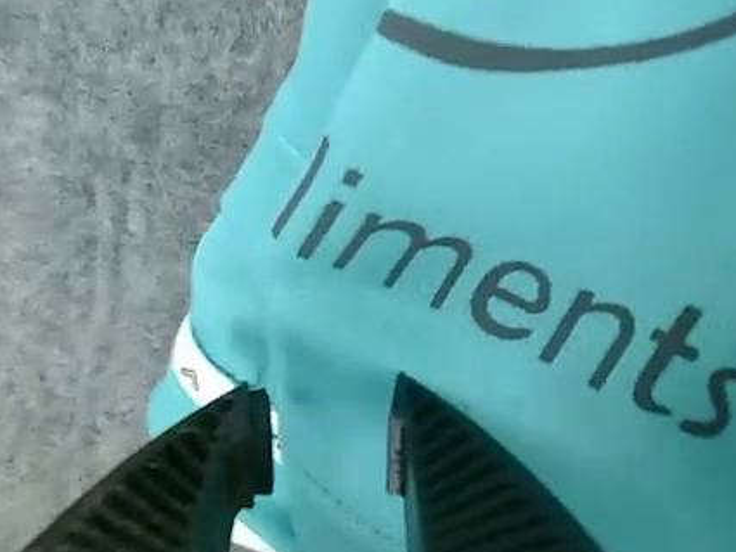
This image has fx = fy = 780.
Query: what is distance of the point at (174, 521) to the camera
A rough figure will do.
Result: around 4 in
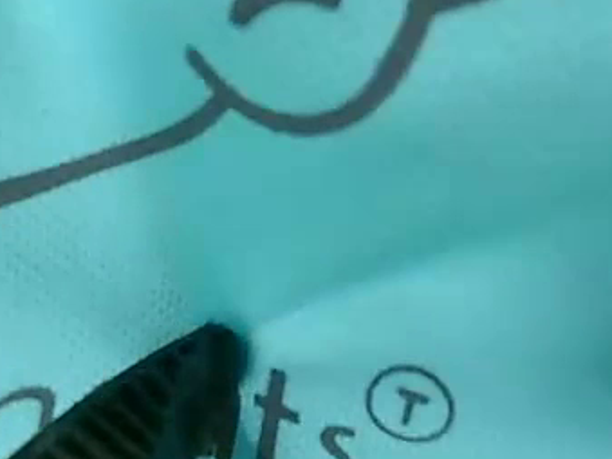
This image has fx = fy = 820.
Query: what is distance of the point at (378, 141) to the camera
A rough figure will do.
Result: around 4 in
